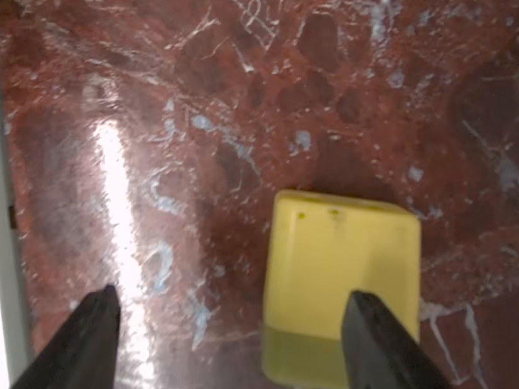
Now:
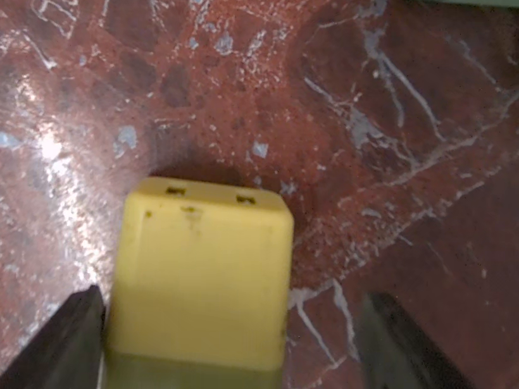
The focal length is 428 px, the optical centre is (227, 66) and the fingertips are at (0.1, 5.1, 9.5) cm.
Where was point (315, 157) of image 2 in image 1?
[463, 191]
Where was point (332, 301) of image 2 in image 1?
[463, 322]
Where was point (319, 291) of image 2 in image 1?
[452, 310]
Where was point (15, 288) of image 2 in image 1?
[191, 246]
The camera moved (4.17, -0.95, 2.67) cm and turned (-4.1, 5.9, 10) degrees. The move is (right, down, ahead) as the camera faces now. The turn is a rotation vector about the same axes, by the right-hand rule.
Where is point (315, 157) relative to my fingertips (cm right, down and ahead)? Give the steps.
Match in image 1: (463, 191)
Lens distortion: small
Corrected for the turn = (463, 191) rotated by (4.1, -5.9, -10) degrees = (420, 117)
Shift in x = 420 - 315 = 105 px
Pixels from centre = 420 - 227 = 193 px
Depth = (focal length × move right - pixels from centre × move ahead) / shift = (428 × 4.17 - 193 × 2.67) / 105 = (1784.76 - 515.31) / 105 = 1269.45 / 105 = 12.1 cm
Right of the camera ≈ 2.5 cm
Down from the camera ≈ 2.4 cm
From the fingertips = (right, down, depth) - fingertips = (2.5, 2.4, 12.1) - (0.1, 5.1, 9.5) = (2.4, -2.7, 2.6) cm
Between the fingers? no
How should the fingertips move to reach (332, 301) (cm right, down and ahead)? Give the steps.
Match in image 1: (463, 322)
Lens distortion: small
Corrected for the turn = (463, 322) rotated by (4.1, -5.9, -10) degrees = (436, 234)
Shift in x = 436 - 332 = 104 px
Pixels from centre = 436 - 227 = 209 px
Depth = (focal length × move right - pixels from centre × move ahead) / shift = (428 × 4.17 - 209 × 2.67) / 104 = (1784.76 - 558.03) / 104 = 1226.73 / 104 = 11.8 cm
Right of the camera ≈ 2.9 cm
Down from the camera ≈ 6.1 cm
From the fingertips = (right, down, depth) - fingertips = (2.9, 6.1, 11.8) - (0.1, 5.1, 9.5) = (2.8, 1.0, 2.3) cm
Between the fingers? no
